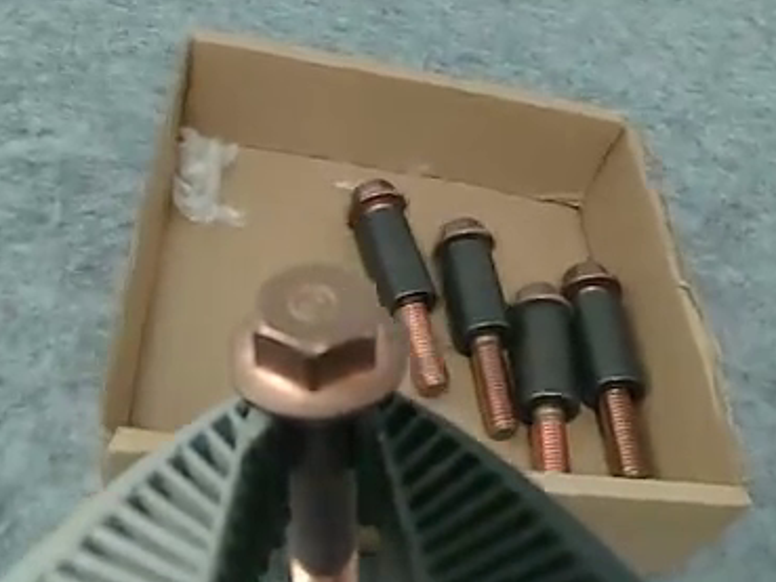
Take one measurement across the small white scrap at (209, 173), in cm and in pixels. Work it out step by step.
Physical span ~ 2.7 cm
Endpoints: (209, 137), (209, 223)
Span in the image = 223 - 137 = 86 px
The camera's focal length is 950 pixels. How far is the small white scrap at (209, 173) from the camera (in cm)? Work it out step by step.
Depth = focal length * physical span / span in the image = 950 * 2.7 / 86 = 29.8 cm
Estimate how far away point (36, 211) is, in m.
0.292
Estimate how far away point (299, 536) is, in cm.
12.9
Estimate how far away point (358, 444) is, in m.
0.119
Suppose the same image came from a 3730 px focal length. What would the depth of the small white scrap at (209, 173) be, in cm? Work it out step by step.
Depth = focal length * physical span / span in the image = 3730 * 2.7 / 86 = 117.1 cm
